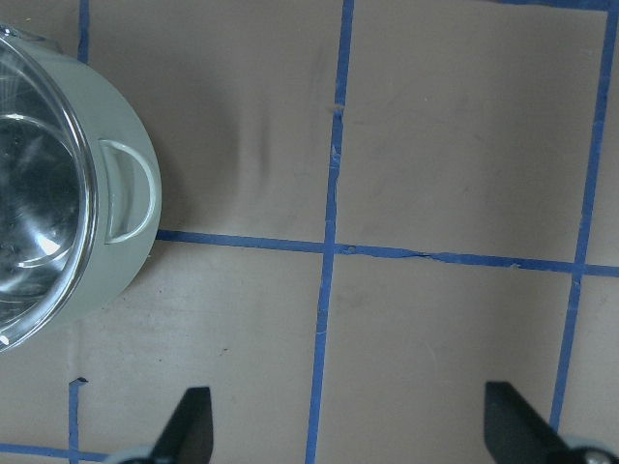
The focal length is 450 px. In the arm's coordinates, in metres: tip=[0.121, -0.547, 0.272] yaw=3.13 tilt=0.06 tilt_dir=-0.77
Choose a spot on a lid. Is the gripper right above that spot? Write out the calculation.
Lid: at (45, 161)
Going straight down, the gripper lands at: (337, 278)
Error right in the picture: about -0.249 m
Error up in the picture: about 0.111 m
Picture right, in the arm's axes = (cos(yaw), sin(yaw)) = (cos(3.13), sin(3.13)) = (-1.000, 0.012)
Picture up, in the arm's axes = (-sin(yaw), cos(yaw)) = (-0.012, -1.000)
Move = error right * picture right + error up * picture up = -0.249 * (-1.000, 0.012) + 0.111 * (-0.012, -1.000) = (0.248, -0.114) m
New position = tip + move = (0.121, -0.547) + (0.248, -0.114) = (0.369, -0.661) m
Length of the move = sqrt(0.248^2 + (-0.114)^2) = 0.273 m
Lined up (within 0.02 m)? 0.273 >= 0.02, so no
